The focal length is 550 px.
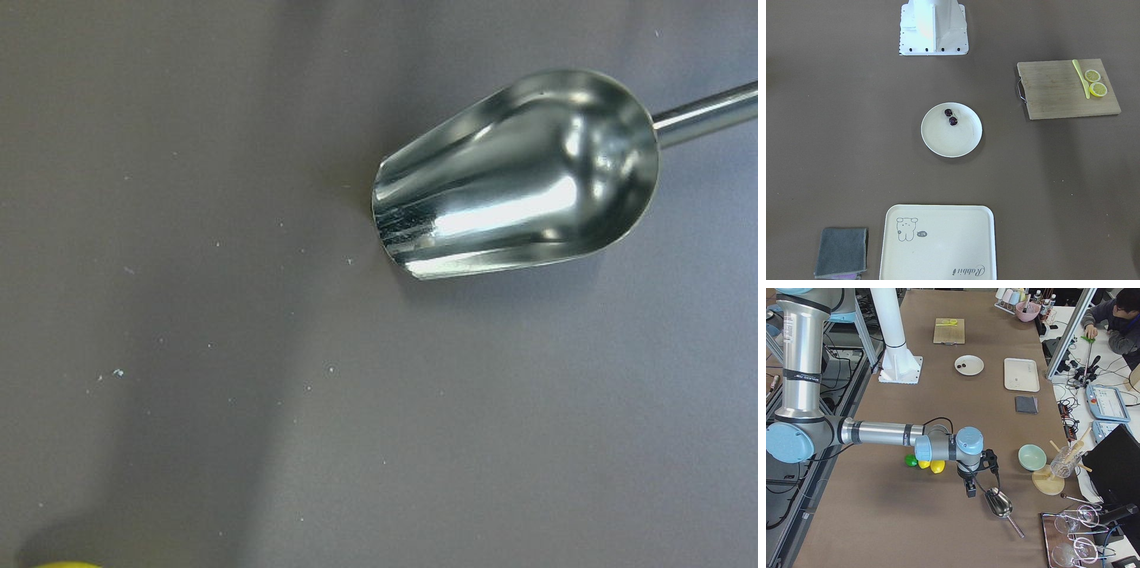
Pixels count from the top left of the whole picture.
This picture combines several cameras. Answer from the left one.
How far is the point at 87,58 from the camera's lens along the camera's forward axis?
0.310 meters

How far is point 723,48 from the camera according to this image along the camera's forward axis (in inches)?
12.90

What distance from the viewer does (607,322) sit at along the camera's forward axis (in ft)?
1.061

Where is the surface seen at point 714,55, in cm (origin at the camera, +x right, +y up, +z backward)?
(20.1, 13.7, -32.7)

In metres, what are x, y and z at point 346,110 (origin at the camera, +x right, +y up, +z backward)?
(-0.020, 0.099, -0.317)

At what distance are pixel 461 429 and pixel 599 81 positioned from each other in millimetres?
204

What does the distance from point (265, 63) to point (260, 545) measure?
10.92 inches

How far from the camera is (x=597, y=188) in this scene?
0.292m

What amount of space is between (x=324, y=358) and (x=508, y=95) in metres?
0.175

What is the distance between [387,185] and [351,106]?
0.054 meters

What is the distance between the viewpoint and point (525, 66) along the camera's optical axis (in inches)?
12.69

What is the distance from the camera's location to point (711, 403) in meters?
0.326

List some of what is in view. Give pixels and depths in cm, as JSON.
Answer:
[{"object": "metal scoop", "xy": [521, 177], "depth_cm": 29.5}]

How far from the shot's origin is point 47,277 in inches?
12.14

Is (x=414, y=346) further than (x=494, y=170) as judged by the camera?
Yes

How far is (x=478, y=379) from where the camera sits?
0.320 metres
